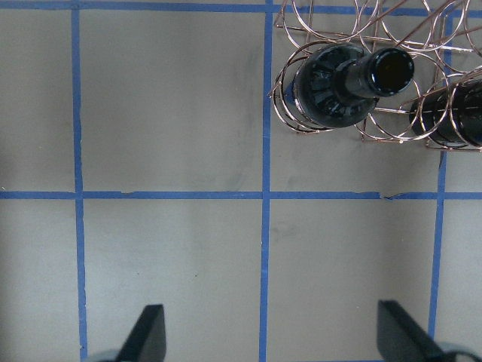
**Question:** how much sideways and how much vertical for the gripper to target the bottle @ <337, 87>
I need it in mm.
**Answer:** Right: 59 millimetres, then up: 120 millimetres.

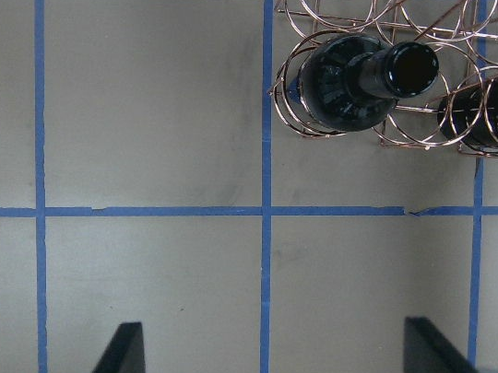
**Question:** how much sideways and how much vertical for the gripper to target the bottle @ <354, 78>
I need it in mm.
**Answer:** Right: 60 millimetres, then up: 107 millimetres.

